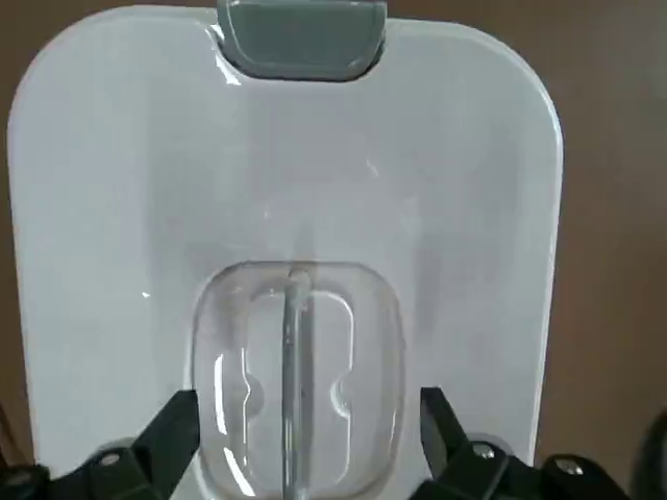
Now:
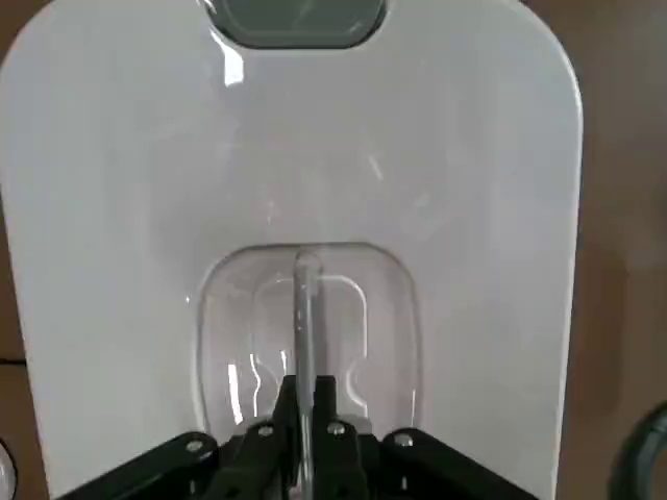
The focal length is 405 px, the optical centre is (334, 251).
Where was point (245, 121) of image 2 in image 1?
out of view
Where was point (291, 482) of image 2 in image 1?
on the gripper
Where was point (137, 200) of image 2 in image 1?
out of view
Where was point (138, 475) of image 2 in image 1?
on the gripper
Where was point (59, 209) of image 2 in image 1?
out of view
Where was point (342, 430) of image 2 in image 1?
on the gripper
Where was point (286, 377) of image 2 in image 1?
moved
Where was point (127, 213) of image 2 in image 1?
out of view
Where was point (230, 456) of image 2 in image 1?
on the gripper
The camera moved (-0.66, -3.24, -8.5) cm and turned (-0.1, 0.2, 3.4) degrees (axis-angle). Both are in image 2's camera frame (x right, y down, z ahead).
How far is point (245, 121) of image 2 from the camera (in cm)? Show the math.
In image 1: out of view, so can't triangulate
Depth by eye ≈ 15.2 cm
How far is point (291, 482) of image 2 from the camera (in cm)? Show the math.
In image 1: it moves with the camera, so can't triangulate
Depth by eye ≈ 11.7 cm
